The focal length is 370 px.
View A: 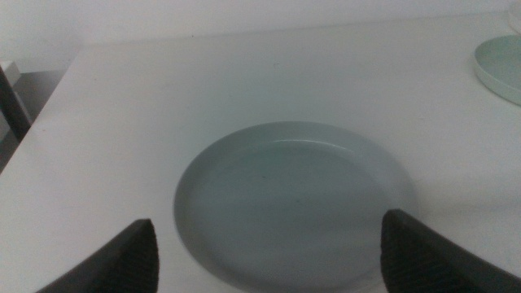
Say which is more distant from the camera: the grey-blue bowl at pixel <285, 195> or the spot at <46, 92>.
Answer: spot at <46, 92>
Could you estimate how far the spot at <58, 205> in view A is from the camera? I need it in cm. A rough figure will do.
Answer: 32
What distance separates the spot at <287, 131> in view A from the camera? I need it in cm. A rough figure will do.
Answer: 37
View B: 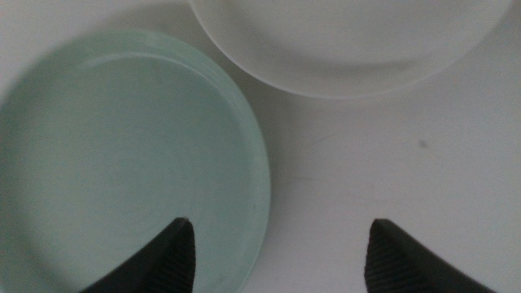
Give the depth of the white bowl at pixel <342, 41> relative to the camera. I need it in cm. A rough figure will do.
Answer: 21
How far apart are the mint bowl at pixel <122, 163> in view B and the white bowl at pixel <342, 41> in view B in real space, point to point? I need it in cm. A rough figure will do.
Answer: 15
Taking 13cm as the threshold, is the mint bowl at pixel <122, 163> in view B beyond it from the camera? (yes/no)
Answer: Yes.
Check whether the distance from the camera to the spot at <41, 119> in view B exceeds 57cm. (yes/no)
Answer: No.
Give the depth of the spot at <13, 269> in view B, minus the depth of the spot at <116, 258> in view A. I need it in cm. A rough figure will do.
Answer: 16
